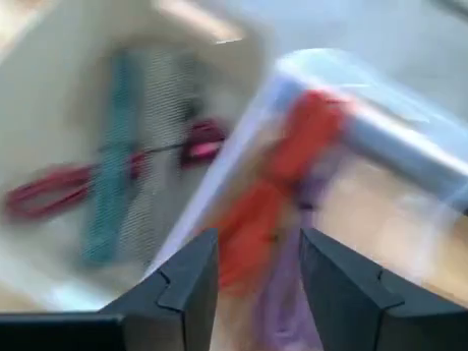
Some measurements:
- The white bin at (20, 126): how do the jaws need to move on all three axes to get there in centimeters?
= left by 15.0, then up by 1.5, then forward by 11.9
